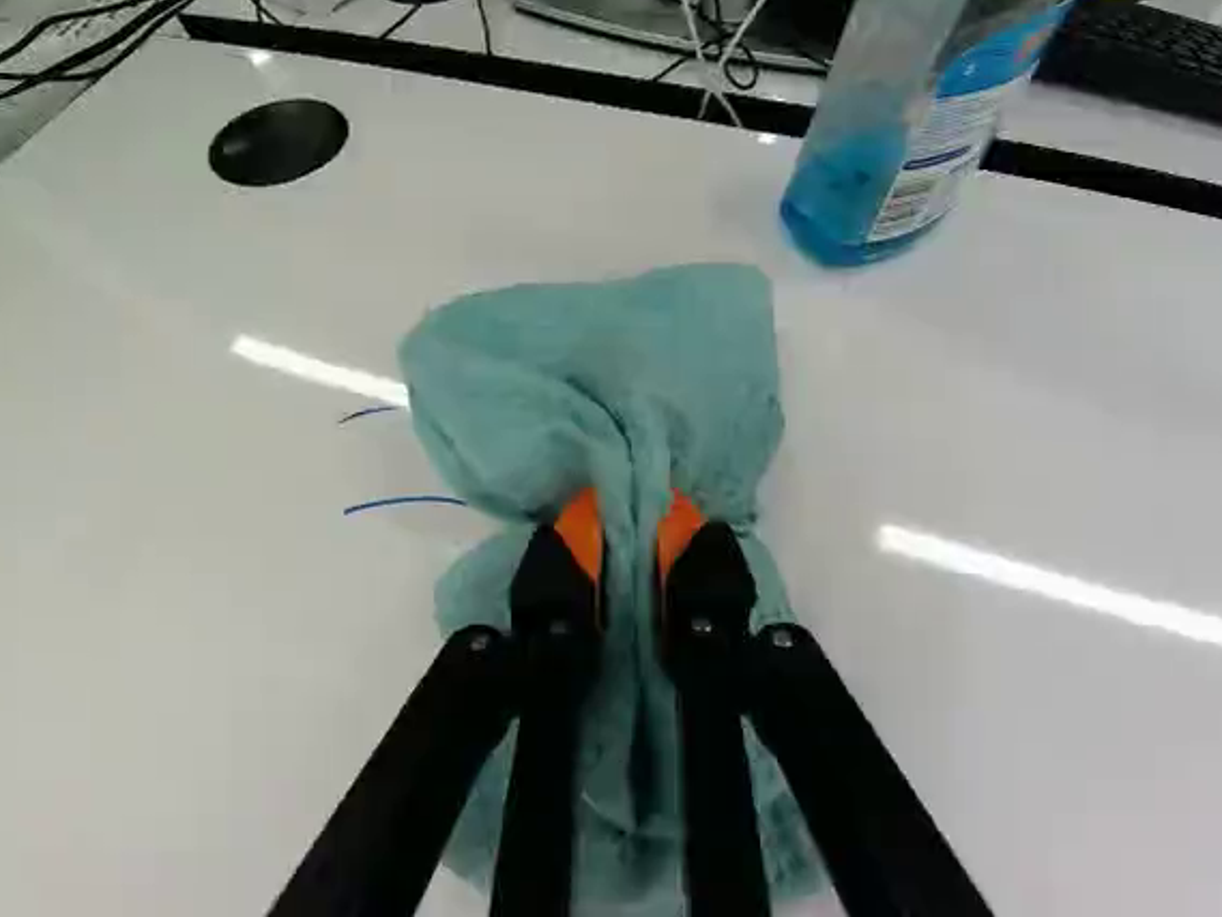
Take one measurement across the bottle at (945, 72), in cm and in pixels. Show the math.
True size ≈ 7.3 cm
Edge pixels: (843, 32), (1005, 96)
Size in the image = √((1005 - 843)² + (96 - 32)²) = 174 px
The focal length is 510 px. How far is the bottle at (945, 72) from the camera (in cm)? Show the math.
Distance from the camera = focal length × true size / size in the image = 510 × 7.3 / 174 = 21.4 cm
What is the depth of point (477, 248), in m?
0.30
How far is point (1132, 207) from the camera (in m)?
0.31
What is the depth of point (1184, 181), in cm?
31.6
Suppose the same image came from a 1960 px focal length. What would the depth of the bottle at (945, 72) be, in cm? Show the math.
Distance from the camera = focal length × true size / size in the image = 1960 × 7.3 / 174 = 82.2 cm
